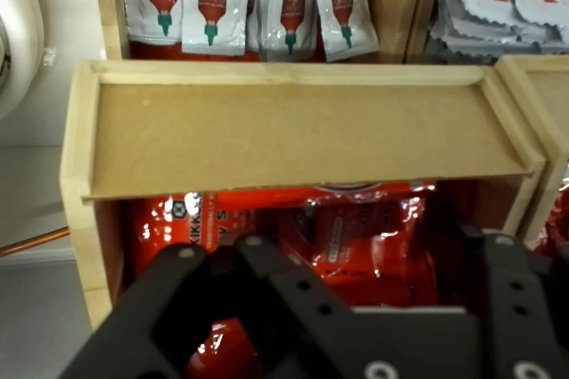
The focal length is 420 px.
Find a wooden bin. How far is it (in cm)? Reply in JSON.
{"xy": [183, 126], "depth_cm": 13.6}
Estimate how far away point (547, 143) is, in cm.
15.3
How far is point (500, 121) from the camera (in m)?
0.163
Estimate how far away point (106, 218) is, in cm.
13.9
